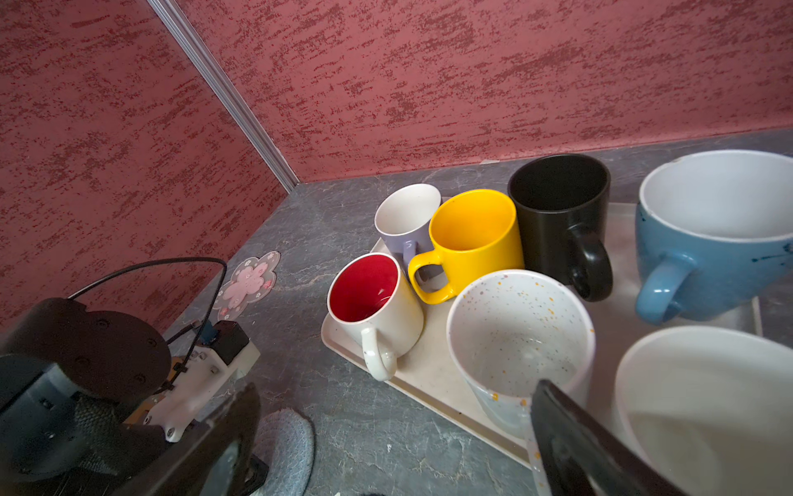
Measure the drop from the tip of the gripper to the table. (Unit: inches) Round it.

Approx. 7 in

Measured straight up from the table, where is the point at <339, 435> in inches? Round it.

Approx. 0 in

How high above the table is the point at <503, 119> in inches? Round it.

Approx. 2 in

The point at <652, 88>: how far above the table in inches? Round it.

Approx. 2 in

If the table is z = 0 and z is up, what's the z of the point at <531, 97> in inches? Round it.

Approx. 3 in

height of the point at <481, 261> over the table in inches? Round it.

Approx. 3 in

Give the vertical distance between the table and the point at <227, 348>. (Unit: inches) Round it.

Approx. 5 in

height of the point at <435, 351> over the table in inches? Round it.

Approx. 0 in

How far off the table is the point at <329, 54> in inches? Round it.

Approx. 9 in

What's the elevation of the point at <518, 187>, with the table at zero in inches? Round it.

Approx. 4 in

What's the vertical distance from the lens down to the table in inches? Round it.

Approx. 11 in

